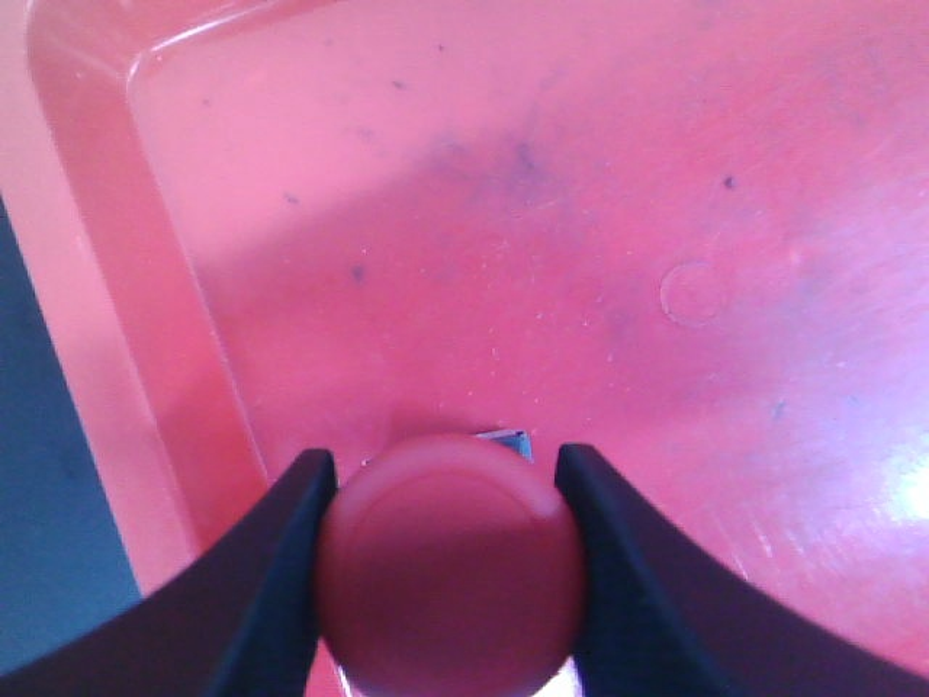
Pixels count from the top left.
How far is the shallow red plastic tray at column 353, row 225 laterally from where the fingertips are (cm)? Left: 2.5 cm
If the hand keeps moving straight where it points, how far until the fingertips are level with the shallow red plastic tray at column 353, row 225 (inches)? 3.4 in
